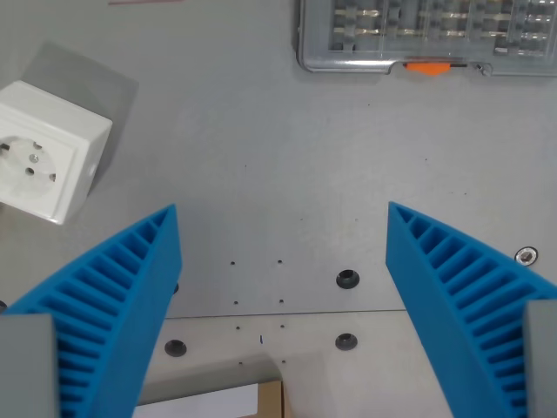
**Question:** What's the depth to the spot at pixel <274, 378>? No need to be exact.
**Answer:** Around 45 cm

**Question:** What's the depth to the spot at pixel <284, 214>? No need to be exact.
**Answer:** Around 38 cm

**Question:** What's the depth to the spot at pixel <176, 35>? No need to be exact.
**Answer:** Around 33 cm

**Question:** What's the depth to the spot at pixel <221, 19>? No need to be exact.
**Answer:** Around 33 cm

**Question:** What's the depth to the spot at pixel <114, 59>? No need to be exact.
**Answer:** Around 33 cm

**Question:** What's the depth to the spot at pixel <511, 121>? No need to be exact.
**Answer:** Around 36 cm

